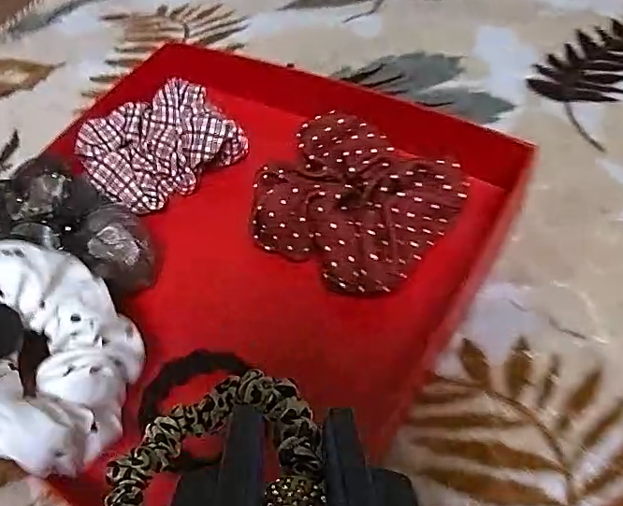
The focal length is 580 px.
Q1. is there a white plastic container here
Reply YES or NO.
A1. NO

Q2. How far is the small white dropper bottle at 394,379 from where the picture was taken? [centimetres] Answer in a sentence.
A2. I don't see any small white dropper bottle in this image.

Q3. Does the photo show a leaf-patterned blanket? Reply YES or NO.
A3. YES

